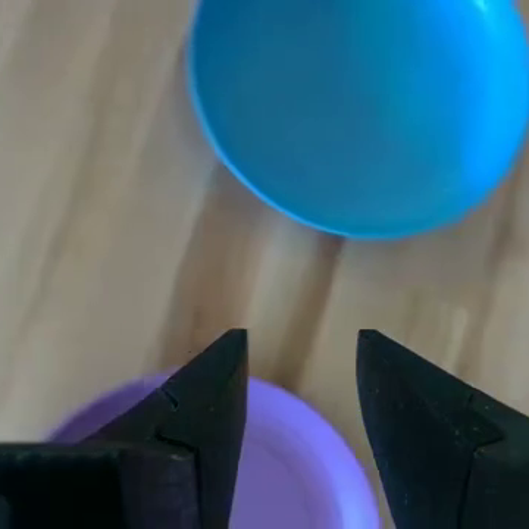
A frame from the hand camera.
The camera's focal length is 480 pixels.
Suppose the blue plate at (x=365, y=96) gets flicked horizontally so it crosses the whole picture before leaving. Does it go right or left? Left
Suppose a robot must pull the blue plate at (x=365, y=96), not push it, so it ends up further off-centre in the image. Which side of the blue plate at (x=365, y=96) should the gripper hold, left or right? Right
